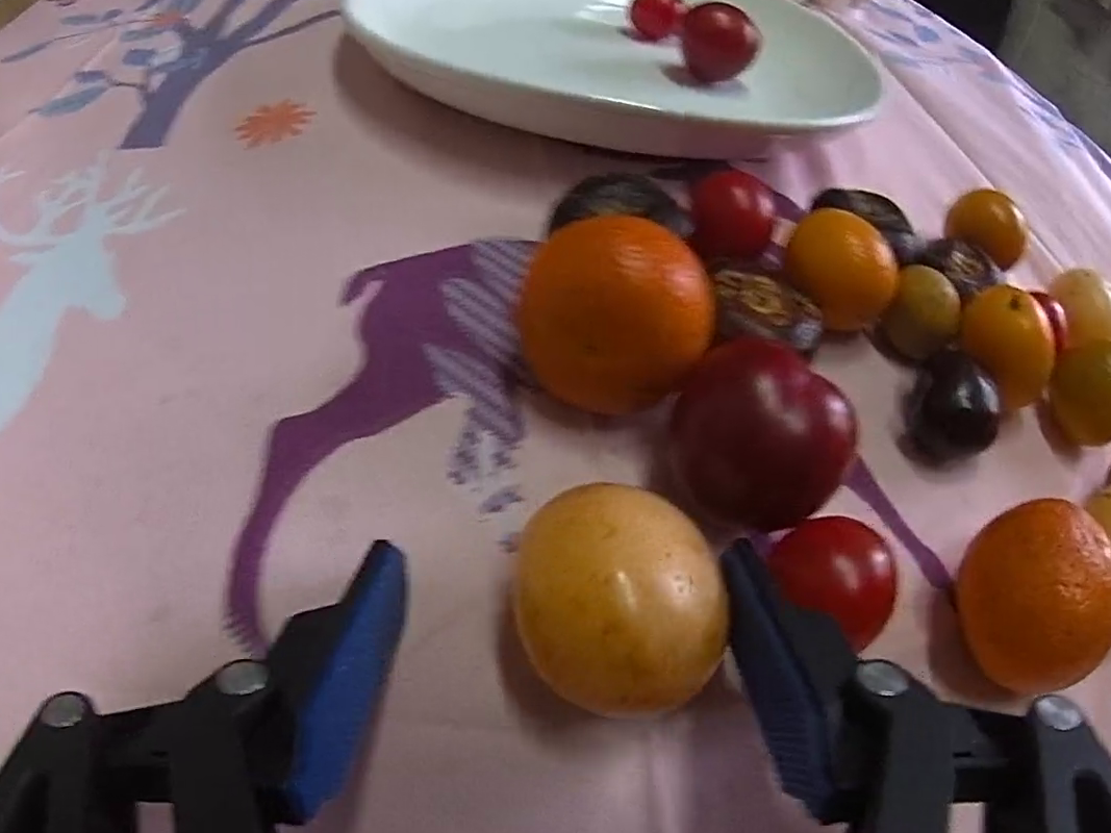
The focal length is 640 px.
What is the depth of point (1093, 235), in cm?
26.1
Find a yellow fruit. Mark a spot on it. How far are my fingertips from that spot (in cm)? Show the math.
Where the fingertips would meet: pixel (557, 563), depth ~ 13.1 cm
Yellow fruit: pixel (617, 600), depth ~ 9.5 cm
Forward = object depth - fingertip depth = 9.5 - 13.1 = -3.6 cm
Right of the fingertips ~ 0.9 cm
Down from the fingertips ~ -0.3 cm
Straight-line distance = sqrt(forward**2 + right**2 + down**2) = sqrt((-3.6)**2 + 0.9**2 + (-0.3)**2) = 3.7 cm
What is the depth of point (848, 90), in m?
0.261
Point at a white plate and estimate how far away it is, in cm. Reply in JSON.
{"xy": [513, 35], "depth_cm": 28.2}
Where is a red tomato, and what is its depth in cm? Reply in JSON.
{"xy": [831, 566], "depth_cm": 11.1}
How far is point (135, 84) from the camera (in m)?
0.245
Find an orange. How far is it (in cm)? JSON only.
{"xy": [617, 299], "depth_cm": 13.0}
